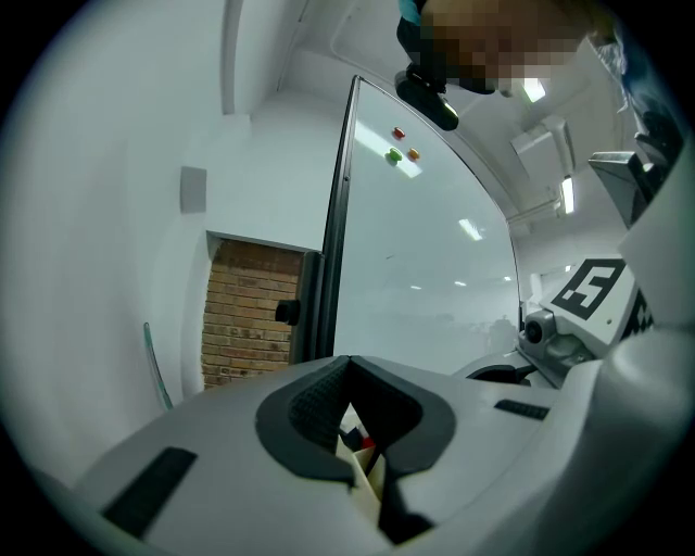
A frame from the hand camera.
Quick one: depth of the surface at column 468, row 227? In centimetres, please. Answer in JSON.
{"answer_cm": 36.1}
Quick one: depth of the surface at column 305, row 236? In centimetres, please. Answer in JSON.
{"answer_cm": 90.6}
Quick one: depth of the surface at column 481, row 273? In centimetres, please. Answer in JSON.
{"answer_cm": 36.2}
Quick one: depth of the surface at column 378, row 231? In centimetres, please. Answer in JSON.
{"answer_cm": 20.0}
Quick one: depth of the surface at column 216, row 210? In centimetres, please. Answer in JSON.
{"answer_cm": 69.4}
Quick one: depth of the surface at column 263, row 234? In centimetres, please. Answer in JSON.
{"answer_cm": 80.6}
